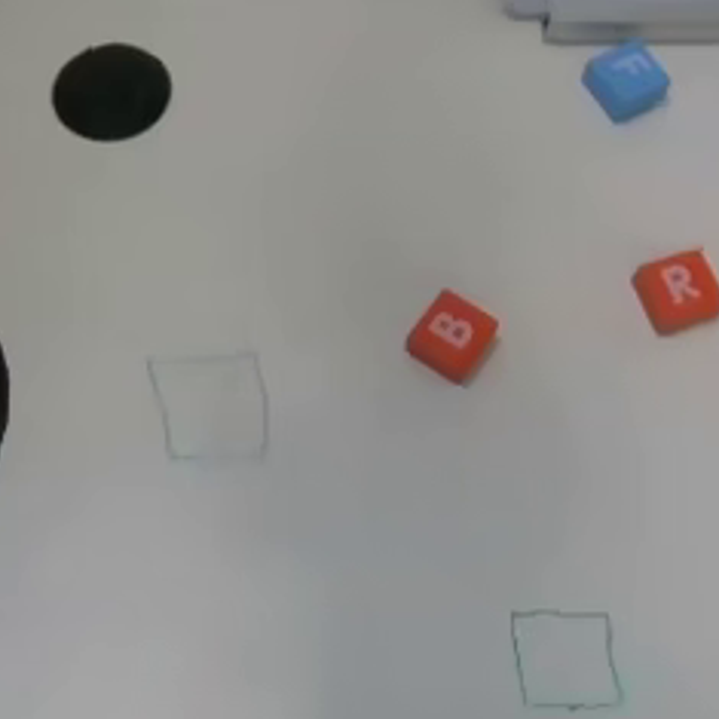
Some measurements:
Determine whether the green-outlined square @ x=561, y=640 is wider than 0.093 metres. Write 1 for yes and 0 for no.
0

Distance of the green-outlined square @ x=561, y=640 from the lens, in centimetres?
39.7 centimetres

